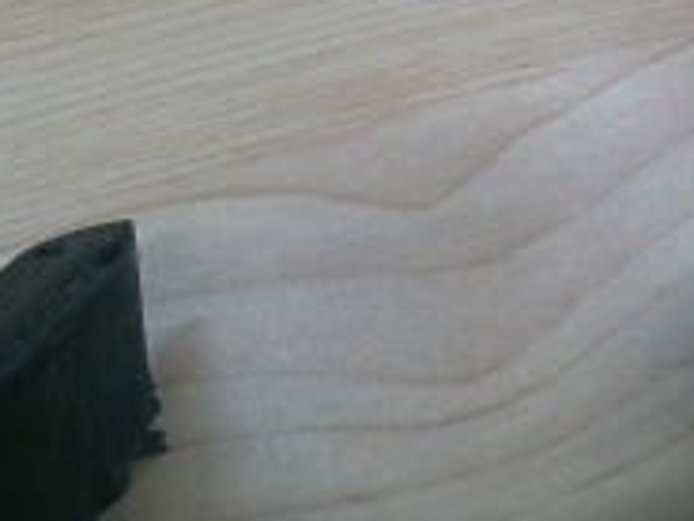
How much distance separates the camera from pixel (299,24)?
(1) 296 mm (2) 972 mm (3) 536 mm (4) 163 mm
(4) 163 mm
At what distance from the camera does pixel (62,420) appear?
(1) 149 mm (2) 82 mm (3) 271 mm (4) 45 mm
(2) 82 mm
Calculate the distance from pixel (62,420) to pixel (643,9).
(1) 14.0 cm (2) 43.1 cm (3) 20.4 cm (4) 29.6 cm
(1) 14.0 cm
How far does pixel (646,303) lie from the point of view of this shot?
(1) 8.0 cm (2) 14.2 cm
(2) 14.2 cm
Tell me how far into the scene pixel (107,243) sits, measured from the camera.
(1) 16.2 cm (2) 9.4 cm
(2) 9.4 cm
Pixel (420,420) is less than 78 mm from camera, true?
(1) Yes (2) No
(2) No
